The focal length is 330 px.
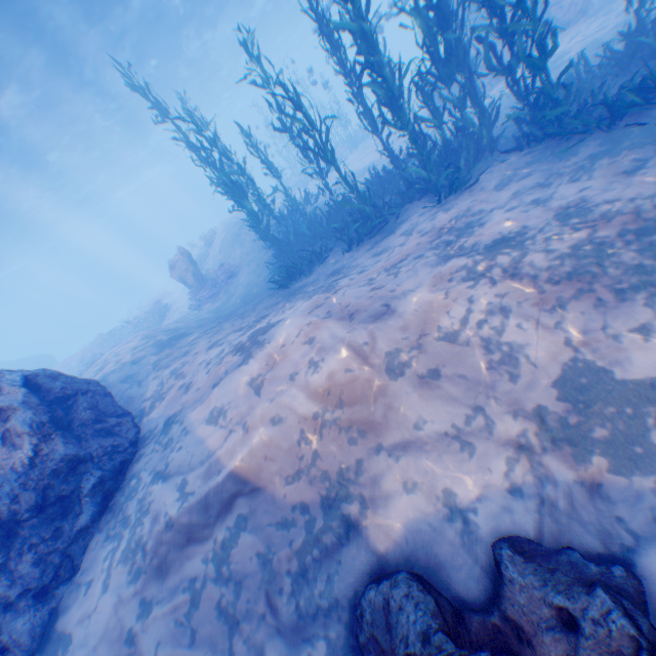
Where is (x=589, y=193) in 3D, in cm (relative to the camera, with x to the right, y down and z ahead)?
(414, -213, 518)

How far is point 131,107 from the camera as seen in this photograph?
26.2 metres

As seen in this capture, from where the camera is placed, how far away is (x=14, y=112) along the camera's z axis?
676 inches

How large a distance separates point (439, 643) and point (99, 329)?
7594cm

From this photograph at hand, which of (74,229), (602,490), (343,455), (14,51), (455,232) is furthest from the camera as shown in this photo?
(74,229)

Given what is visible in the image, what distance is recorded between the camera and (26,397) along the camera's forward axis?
18.4 feet

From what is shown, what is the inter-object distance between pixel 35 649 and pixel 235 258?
15.0 m

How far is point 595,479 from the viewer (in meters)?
3.10

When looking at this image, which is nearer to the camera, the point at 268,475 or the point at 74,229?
the point at 268,475

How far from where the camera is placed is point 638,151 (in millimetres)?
5277

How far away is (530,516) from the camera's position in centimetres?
320

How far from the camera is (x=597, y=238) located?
4363 mm

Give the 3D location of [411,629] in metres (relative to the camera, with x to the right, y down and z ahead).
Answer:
(0.67, 2.42, 2.62)

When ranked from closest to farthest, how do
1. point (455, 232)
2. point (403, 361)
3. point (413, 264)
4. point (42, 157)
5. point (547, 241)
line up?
1. point (403, 361)
2. point (547, 241)
3. point (413, 264)
4. point (455, 232)
5. point (42, 157)

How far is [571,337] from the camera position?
148 inches

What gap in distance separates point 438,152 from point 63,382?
32.8 ft

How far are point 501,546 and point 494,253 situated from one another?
383cm

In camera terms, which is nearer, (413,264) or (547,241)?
(547,241)

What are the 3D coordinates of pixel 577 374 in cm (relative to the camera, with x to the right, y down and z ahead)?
(271, 51, 356)

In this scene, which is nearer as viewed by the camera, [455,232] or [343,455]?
[343,455]

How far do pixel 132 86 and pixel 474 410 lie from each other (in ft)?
46.0

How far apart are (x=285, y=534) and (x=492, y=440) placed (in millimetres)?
2637

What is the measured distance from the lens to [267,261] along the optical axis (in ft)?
45.4
